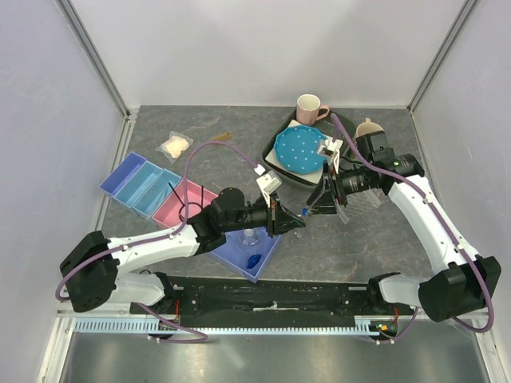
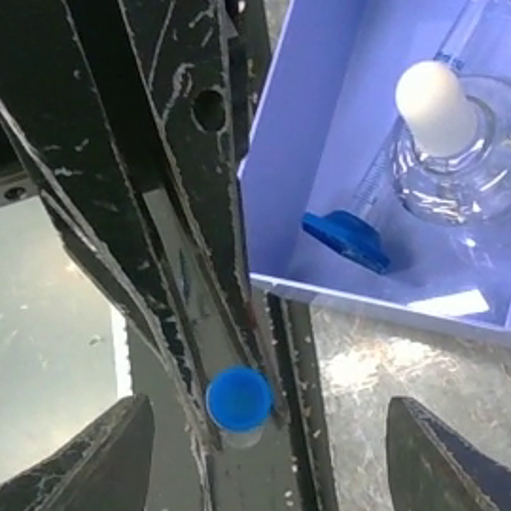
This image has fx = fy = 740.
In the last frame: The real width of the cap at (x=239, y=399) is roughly 0.5 inches.
